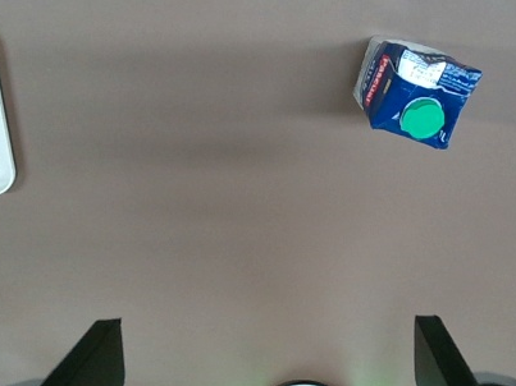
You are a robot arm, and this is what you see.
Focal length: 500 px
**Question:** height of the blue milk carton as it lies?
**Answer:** ~0.205 m

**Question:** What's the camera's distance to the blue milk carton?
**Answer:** ~0.374 m

